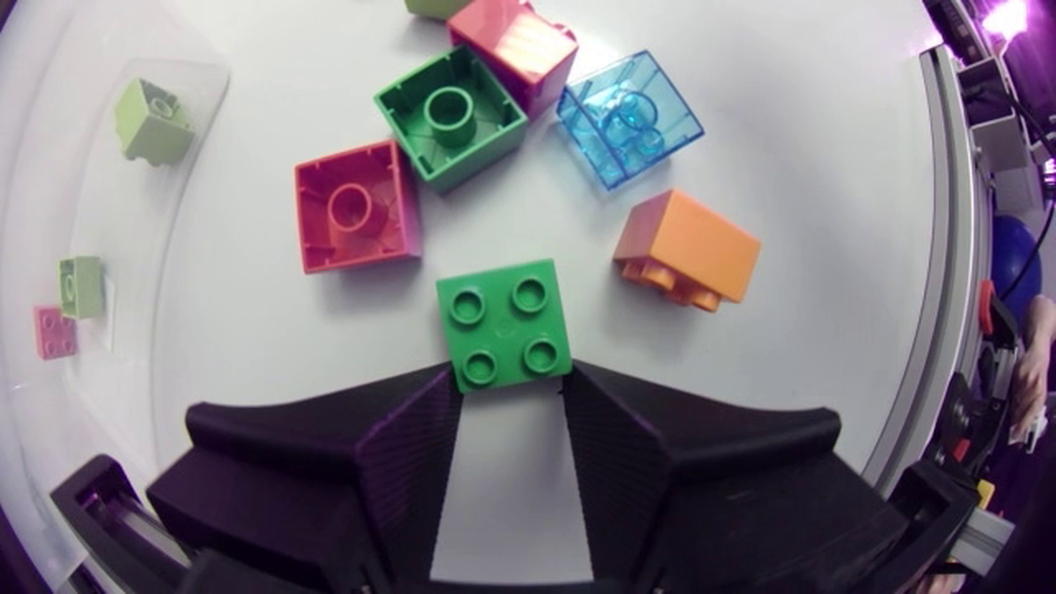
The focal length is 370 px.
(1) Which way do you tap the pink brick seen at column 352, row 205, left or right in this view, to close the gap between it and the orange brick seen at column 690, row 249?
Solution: right
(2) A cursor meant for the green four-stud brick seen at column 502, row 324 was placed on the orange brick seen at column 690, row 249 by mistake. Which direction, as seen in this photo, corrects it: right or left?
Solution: left
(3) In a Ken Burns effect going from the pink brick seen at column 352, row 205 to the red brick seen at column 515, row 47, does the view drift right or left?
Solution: right
